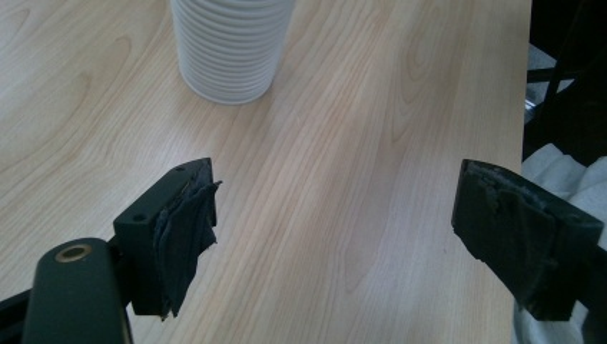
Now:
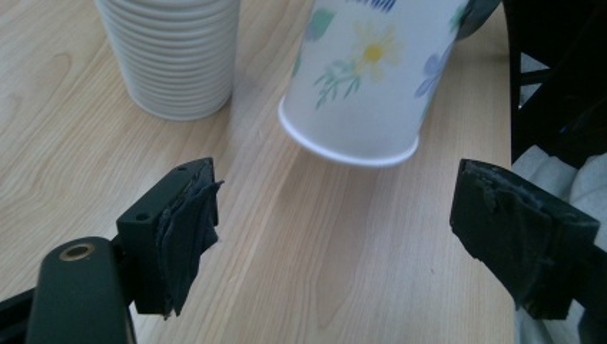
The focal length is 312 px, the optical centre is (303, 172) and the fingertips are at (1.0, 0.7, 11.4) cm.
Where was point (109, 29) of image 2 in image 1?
[179, 20]
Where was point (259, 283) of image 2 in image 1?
[297, 251]
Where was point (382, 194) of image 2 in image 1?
[404, 180]
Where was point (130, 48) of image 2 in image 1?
[197, 38]
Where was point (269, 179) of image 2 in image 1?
[306, 161]
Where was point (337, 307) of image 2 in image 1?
[362, 275]
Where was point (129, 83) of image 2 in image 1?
[184, 68]
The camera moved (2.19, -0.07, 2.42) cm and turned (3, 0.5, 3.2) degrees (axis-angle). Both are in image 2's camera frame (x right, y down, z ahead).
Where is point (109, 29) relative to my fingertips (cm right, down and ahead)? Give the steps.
Same point in image 1: (179, 20)
Lens distortion: small
Without the rotation = (179, 20) rotated by (-3, -0.5, -3.2) degrees = (171, 46)
Disparity in x = 171 − 109 = 62 px
Pixels from centre = 171 − 303 = -132 px
Depth = (focal length × move right − pixels from centre × move ahead) / disparity = (312 × 2.19 − (-132) × 2.42) / 62 = (683.28 − (-319.44)) / 62 = 1002.72 / 62 = 16.2 cm
Right of the camera ≈ -10.2 cm
Down from the camera ≈ -7.5 cm
From the fingertips = (right, down, depth) − fingertips = (-10.2, -7.5, 16.2) − (1.0, 0.7, 11.4) = (-11.2, -8.2, 4.8) cm
Would the fingertips close on that exact spot? no
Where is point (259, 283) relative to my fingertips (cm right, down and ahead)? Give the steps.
Same point in image 1: (297, 251)
Lens distortion: small
Without the rotation = (297, 251) rotated by (-3, -0.5, -3.2) degrees = (299, 269)
Disparity in x = 299 − 259 = 40 px
Pixels from centre = 299 − 303 = -4 px
Depth = (focal length × move right − pixels from centre × move ahead) / disparity = (312 × 2.19 − (-4) × 2.42) / 40 = (683.28 − (-9.68)) / 40 = 692.96 / 40 = 17.3 cm
Right of the camera = (x − centre x) × depth / focal length = (259 − 303) × 17.3 / 312 = -2.4 cm
Down from the camera = (y − centre y) × depth / focal length = (283 − 172) × 17.3 / 312 = 6.2 cm
From the fingertips = (right, down, depth) − fingertips = (-2.4, 6.2, 17.3) − (1.0, 0.7, 11.4) = (-3.4, 5.5, 5.9) cm
Would the fingertips close on that exact spot? no
